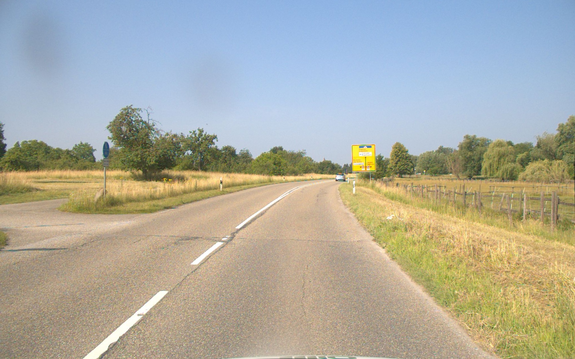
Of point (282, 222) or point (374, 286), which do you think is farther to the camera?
point (282, 222)

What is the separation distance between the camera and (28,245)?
10117 mm

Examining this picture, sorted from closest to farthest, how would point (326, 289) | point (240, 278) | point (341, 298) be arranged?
1. point (341, 298)
2. point (326, 289)
3. point (240, 278)

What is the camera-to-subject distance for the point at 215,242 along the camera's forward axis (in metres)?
10.9

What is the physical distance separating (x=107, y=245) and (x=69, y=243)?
884 millimetres

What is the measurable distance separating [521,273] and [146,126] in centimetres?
4668

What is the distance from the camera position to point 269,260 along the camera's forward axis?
8762mm

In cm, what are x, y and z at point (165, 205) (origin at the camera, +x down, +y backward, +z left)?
(119, -2076, 544)

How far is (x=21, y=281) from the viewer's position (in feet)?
22.4

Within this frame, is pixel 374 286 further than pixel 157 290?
Yes

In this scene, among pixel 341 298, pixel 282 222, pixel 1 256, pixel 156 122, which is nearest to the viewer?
pixel 341 298

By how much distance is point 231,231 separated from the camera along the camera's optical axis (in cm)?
1307

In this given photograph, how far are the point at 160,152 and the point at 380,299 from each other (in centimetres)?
4301

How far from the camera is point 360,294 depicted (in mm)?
6569

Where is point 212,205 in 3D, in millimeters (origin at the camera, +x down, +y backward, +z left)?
(1292, -22969, 3795)

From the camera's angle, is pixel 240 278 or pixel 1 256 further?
pixel 1 256

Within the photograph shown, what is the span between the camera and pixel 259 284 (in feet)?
22.3

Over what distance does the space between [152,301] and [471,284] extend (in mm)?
4037

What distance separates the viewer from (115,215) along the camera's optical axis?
17375 mm

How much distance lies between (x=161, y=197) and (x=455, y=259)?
63.5 ft

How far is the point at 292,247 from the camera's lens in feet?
34.2

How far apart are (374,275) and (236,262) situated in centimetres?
235

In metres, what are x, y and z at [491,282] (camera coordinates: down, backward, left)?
(1.32, -6.31, -2.60)
